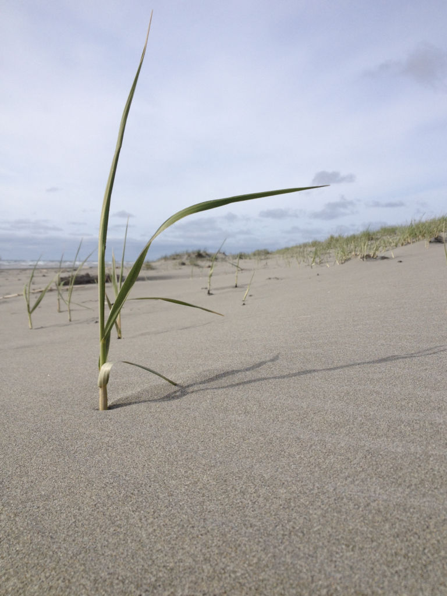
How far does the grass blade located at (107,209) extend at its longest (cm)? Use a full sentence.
At full length, the grass blade located at (107,209) measures close to 36.2 cm.

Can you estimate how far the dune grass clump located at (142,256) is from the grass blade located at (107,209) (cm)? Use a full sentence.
The grass blade located at (107,209) and the dune grass clump located at (142,256) are 6.6 cm apart.

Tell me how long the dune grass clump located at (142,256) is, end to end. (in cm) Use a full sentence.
From one end to the other, the dune grass clump located at (142,256) is roughly 40.8 cm.

